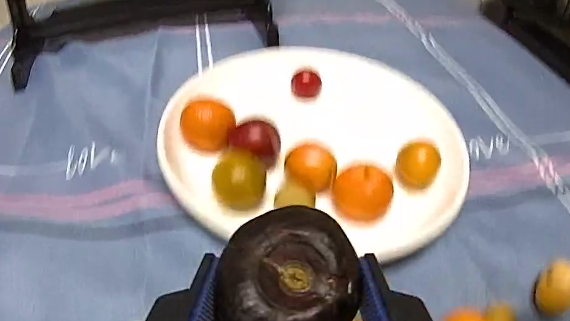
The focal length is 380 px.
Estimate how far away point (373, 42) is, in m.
0.48
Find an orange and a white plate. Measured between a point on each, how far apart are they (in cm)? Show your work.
Orange: at (361, 189), depth ≈ 25.5 cm
White plate: at (368, 111), depth ≈ 37.2 cm
Difference across the image ≈ 7.6 cm
Depth difference = 37.2 - 25.5 = 11.7 cm
Distance = √(difference across the image² + depth difference²) = √(7.6² + 11.7²) = 14.0 cm
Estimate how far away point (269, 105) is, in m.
0.37
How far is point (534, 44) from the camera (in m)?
1.03
